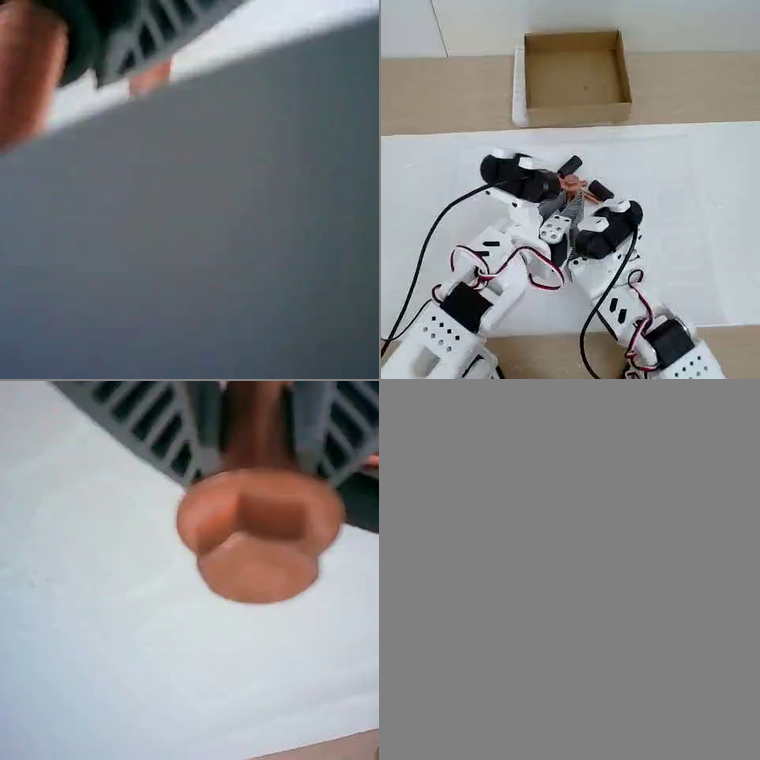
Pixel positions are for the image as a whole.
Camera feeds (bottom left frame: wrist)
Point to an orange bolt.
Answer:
(259, 535)

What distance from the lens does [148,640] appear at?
0.26 metres

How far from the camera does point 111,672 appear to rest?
0.25 metres

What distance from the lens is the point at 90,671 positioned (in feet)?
0.81

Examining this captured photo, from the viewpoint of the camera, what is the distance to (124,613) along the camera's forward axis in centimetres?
25.4

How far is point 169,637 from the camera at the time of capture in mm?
259
